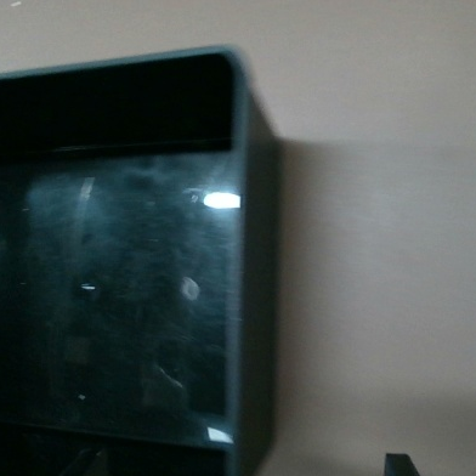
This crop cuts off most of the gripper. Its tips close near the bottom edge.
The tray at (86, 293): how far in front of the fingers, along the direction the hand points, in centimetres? Approx. 21 cm.
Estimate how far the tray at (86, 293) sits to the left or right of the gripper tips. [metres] Looks like 0.14 m to the left.
